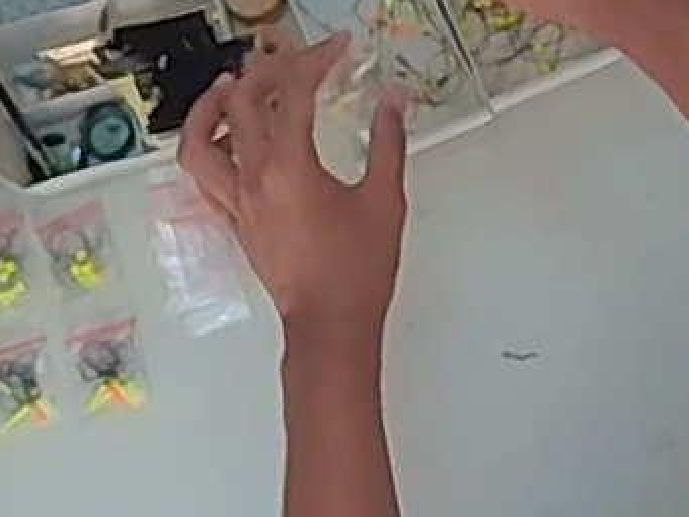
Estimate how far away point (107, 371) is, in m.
0.70
